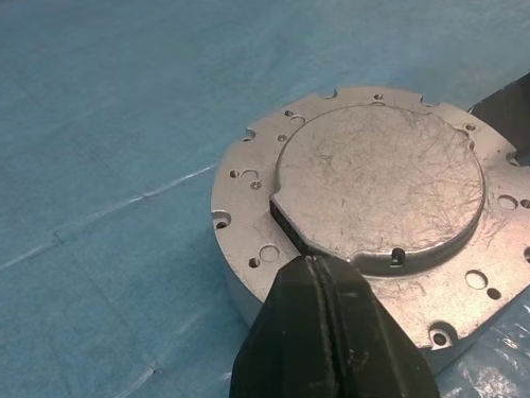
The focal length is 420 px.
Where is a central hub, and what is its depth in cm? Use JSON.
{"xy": [378, 191], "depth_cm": 11.5}
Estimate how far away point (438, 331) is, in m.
0.100
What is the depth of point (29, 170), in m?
0.188
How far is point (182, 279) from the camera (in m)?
0.145
